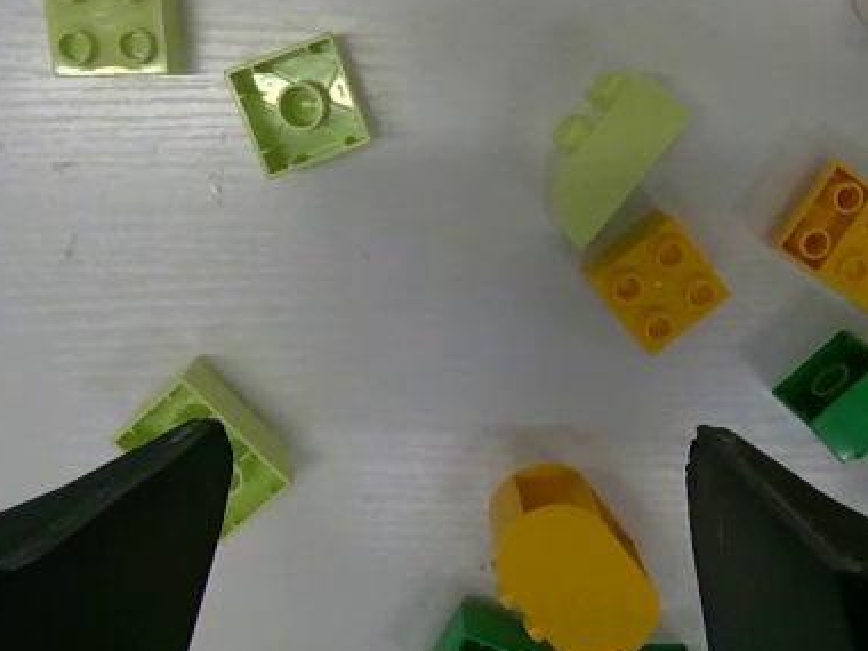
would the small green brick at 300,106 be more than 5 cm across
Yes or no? no
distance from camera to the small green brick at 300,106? Depth: 257 mm.
